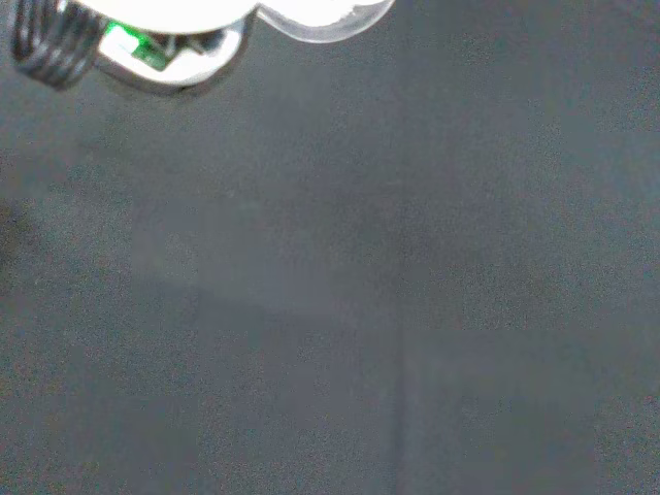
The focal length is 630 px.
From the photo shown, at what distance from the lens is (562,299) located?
0.430 m

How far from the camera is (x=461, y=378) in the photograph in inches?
14.45

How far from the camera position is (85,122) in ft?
1.105

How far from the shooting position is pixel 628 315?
0.450m

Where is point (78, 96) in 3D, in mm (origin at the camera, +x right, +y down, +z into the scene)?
(-137, -82, 342)

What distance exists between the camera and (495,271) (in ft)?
1.363

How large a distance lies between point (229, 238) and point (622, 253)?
0.999 feet

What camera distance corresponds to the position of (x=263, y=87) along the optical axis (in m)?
0.400

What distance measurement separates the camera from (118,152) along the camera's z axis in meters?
0.338

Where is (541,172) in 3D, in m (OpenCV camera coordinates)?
(0.158, -0.057, 0.479)

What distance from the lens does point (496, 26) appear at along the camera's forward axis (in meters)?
0.536

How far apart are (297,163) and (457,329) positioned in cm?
14.0

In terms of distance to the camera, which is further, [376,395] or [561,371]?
[561,371]

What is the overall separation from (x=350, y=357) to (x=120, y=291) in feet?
0.408

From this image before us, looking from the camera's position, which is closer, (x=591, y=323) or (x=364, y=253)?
(x=364, y=253)

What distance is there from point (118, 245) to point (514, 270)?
25.3 centimetres

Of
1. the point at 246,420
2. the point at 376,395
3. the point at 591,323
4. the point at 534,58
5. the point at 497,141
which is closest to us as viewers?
the point at 246,420

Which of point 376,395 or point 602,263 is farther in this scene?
point 602,263

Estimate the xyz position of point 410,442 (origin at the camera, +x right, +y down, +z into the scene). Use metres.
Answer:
(0.041, 0.104, 0.336)

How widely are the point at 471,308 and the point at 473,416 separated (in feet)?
0.219

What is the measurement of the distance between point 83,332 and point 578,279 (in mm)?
325

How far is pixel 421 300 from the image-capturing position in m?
0.380

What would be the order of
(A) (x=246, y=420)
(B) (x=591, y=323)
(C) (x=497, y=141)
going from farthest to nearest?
(C) (x=497, y=141), (B) (x=591, y=323), (A) (x=246, y=420)
